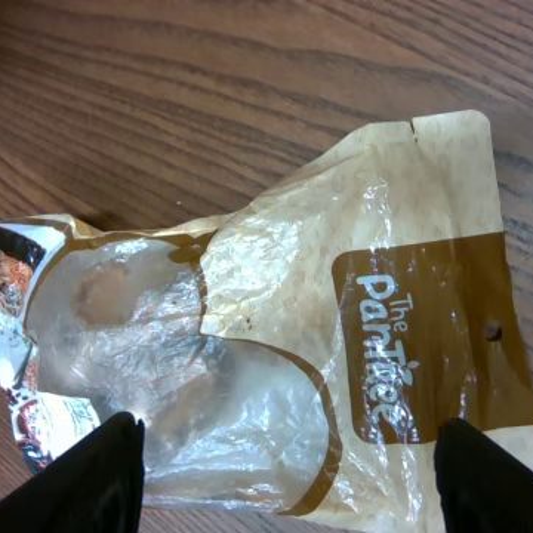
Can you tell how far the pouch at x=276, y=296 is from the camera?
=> 161 millimetres
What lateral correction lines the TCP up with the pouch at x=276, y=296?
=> 9 millimetres to the left
